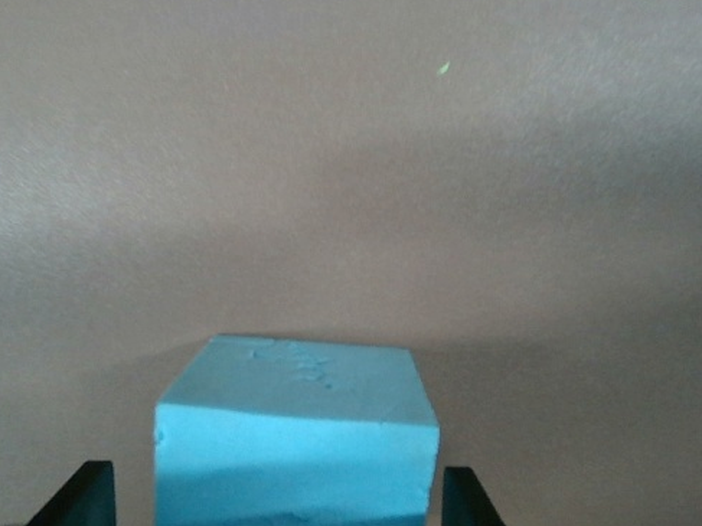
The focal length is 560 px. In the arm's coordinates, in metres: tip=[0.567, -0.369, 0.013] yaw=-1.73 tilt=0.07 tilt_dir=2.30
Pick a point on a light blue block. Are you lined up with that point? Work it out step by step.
Light blue block: at (296, 487)
Spot straight below the gripper: (279, 495)
Offset right in the image ≈ 0.009 m
Offset up in the image ≈ 0.024 m
Image right, in the arm's axes = (cos(yaw), sin(yaw)) = (cos(-1.73), sin(-1.73)) = (-0.159, -0.987)
Image up, in the arm's axes = (-sin(yaw), cos(yaw)) = (0.987, -0.159)
Move = offset right · image right + offset up · image up = 0.009 · (-0.159, -0.987) + 0.024 · (0.987, -0.159) = (0.022, -0.013) m
New position = tip + move = (0.567, -0.369) + (0.022, -0.013) = (0.589, -0.382) m
Distance to move = √(0.022² + (-0.013)²) = 0.026 m
Lined up (within 0.02 m)? 0.026 ≥ 0.02, so no
